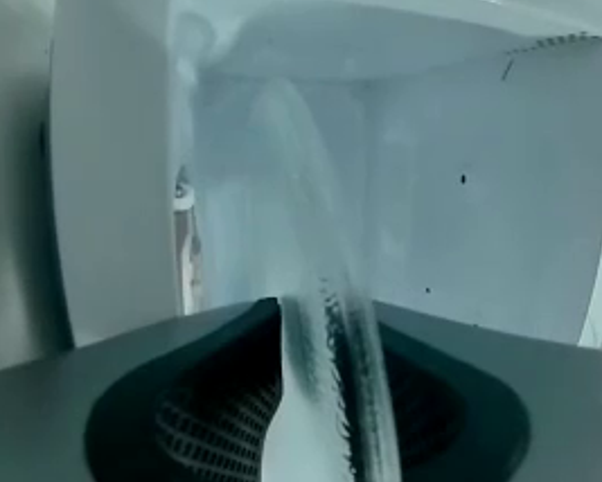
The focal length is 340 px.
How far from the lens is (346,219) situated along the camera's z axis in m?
0.355

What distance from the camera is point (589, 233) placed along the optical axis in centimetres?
13.3

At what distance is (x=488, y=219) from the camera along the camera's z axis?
0.664ft

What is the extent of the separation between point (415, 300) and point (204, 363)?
0.256 metres

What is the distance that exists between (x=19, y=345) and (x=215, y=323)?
60 millimetres

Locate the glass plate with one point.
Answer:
(325, 309)

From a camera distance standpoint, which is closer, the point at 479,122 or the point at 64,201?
the point at 64,201

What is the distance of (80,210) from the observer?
0.078 m

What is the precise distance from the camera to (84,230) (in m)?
0.081

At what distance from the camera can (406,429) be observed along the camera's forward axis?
86mm

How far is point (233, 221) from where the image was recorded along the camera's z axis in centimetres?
28.5

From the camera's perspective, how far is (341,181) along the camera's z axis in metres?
0.339

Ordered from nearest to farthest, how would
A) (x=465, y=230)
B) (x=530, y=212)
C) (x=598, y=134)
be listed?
(x=598, y=134)
(x=530, y=212)
(x=465, y=230)

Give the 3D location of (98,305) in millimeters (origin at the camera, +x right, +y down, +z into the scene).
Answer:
(-55, 20, 89)

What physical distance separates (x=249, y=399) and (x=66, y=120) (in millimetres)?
92

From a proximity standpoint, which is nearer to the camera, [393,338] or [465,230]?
[393,338]

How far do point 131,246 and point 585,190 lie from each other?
0.593 ft

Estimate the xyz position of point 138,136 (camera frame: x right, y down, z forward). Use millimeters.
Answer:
(-40, -24, 75)
